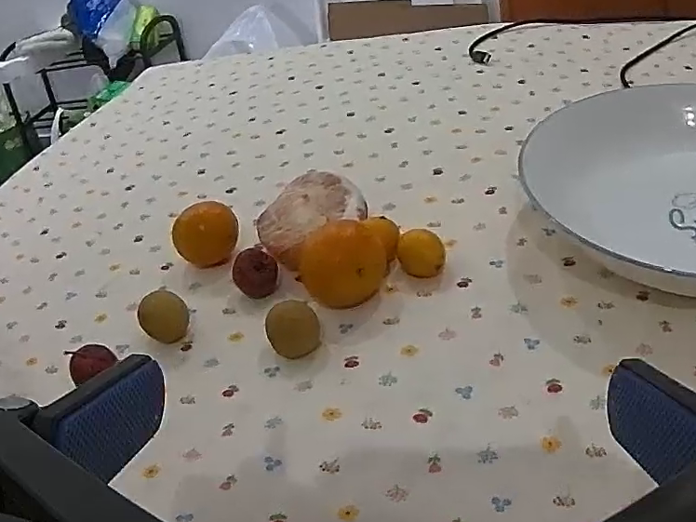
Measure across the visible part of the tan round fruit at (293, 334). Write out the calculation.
Actual size: about 2.6 cm
Edge pixels: (293, 301), (293, 358)
Size in the image = 358 - 301 = 57 px
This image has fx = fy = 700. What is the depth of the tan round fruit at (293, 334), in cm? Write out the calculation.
Distance from the camera = focal length * actual size / size in the image = 700 * 2.6 / 57 = 31.9 cm
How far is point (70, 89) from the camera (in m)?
2.172
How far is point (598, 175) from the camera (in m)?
0.396
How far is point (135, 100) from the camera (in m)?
0.672
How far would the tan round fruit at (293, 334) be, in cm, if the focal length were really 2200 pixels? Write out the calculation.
Distance from the camera = focal length * actual size / size in the image = 2200 * 2.6 / 57 = 100.4 cm
